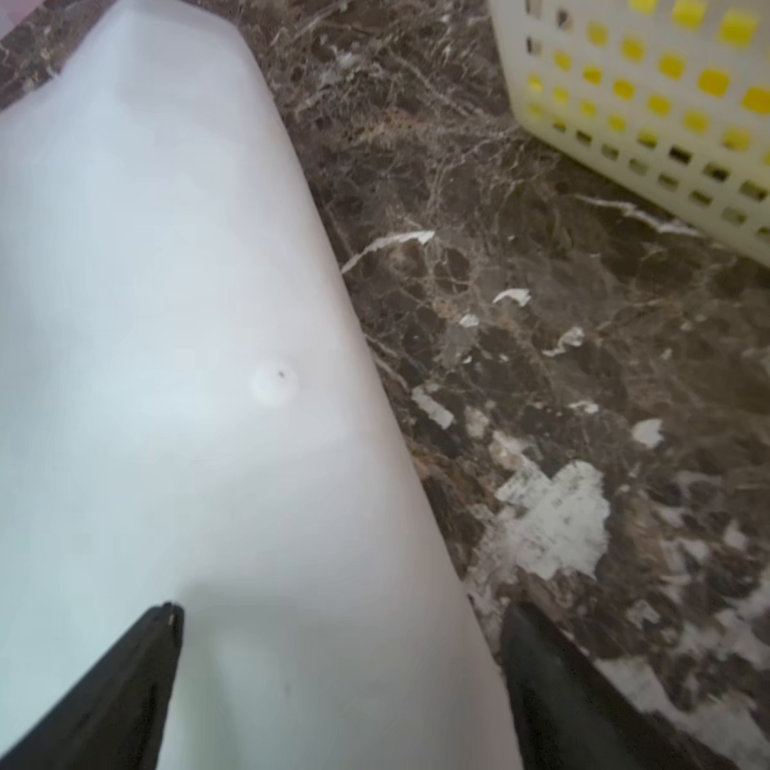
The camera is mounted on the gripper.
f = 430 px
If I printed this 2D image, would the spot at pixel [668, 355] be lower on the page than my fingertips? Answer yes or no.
no
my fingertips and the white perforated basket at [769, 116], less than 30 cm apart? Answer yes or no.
yes
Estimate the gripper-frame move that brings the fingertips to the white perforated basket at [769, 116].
10.4 cm right, 9.6 cm up and 5.7 cm forward
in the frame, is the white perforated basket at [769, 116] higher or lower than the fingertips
higher
